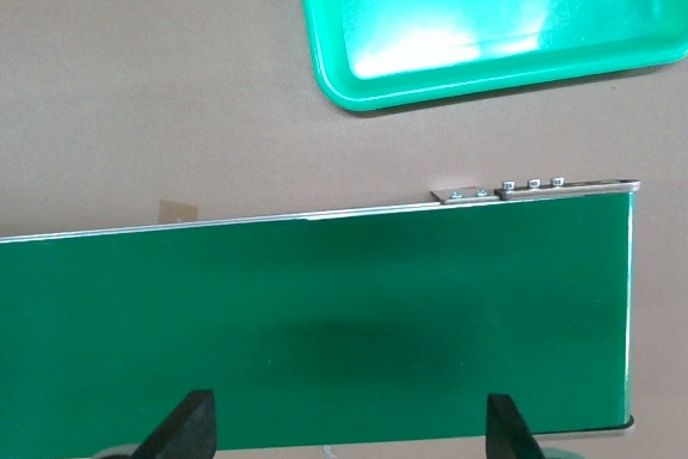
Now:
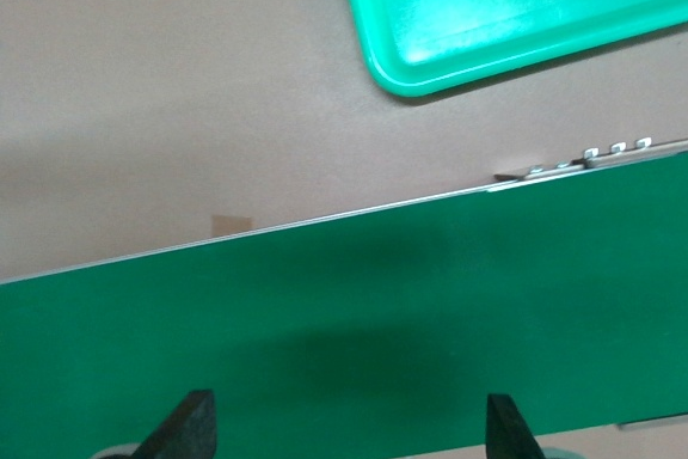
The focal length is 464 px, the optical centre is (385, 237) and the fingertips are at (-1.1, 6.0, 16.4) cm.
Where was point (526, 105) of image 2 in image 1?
[466, 129]
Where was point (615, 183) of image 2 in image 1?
[528, 215]
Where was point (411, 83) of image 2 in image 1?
[357, 97]
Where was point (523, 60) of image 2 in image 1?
[467, 88]
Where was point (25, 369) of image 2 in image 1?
out of view
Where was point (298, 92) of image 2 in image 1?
[251, 92]
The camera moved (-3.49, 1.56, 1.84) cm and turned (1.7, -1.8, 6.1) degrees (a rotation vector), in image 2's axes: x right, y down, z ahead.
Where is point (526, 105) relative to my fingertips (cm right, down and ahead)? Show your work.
Match in image 1: (466, 129)
Lens distortion: small
With the camera's turn undone = (466, 129) rotated by (-1.7, 1.8, -6.1) degrees = (469, 134)
Parallax in x = 469 − 526 = -57 px
Pixels from centre = 469 − 385 = 84 px
Depth = (focal length × move right − pixels from centre × move ahead) ÷ parallax = (464 × (-3.49) − 84 × 1.84) ÷ (-57) = (-1619.36 − 154.56) ÷ (-57) = -1773.92 ÷ (-57) = 31.1 cm
Right of the camera = (x − centre x) × depth ÷ focal length = (526 − 385) × 31.1 ÷ 464 = 9.5 cm
Down from the camera = (y − centre y) × depth ÷ focal length = (105 − 237) × 31.1 ÷ 464 = -8.8 cm
Offset = (right, down, depth) − fingertips = (9.5, -8.8, 31.1) − (-1.1, 6.0, 16.4) = (10.6, -14.8, 14.7) cm
Would closing now pinch that exact spot? no
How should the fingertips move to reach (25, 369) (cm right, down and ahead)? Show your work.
Match in image 1: out of view, so can't triangulate
Estimated depth ≈ 27.7 cm
Right of the camera ≈ -21.8 cm
Down from the camera ≈ 8.0 cm
Offset = (right, down, depth) − fingertips = (-21.8, 8.0, 27.7) − (-1.1, 6.0, 16.4) = (-20.7, 2.0, 11.3) cm
Would closing now pinch that exact spot? no
